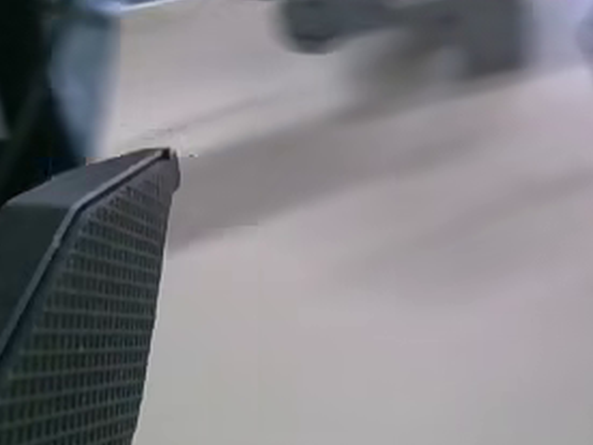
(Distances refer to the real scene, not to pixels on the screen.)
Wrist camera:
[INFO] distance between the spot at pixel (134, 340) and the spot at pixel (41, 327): 0.022 m
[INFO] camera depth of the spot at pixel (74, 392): 0.074 m
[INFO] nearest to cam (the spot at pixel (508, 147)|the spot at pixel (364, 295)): the spot at pixel (364, 295)
